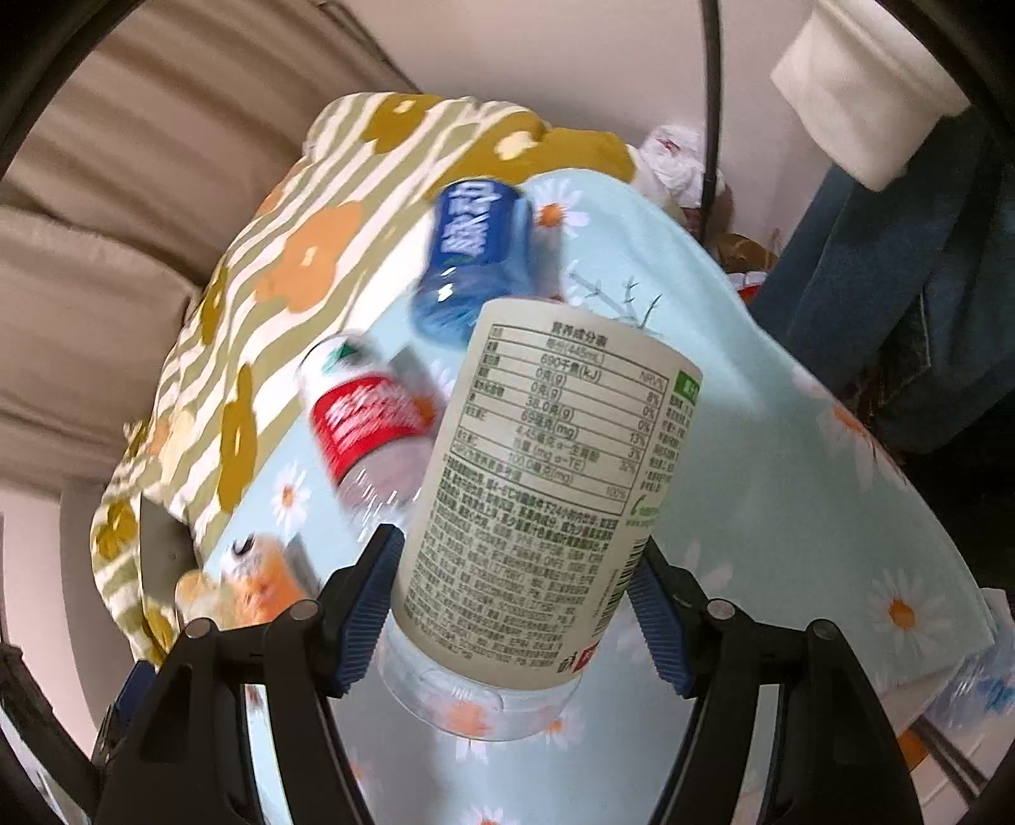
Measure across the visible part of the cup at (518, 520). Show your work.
Actual size ≈ 5.3 cm
Endpoints: (421, 487), (637, 561)
Size in the image = sqrt((637 - 421)^2 + (561 - 487)^2) = 228 px
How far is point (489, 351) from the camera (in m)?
0.082
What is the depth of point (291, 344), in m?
0.599
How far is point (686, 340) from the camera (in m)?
0.184
